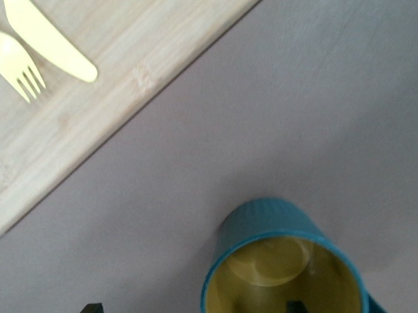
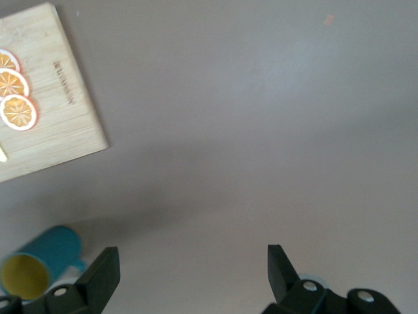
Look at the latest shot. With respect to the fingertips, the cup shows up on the left side of the frame.
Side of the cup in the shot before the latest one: right.
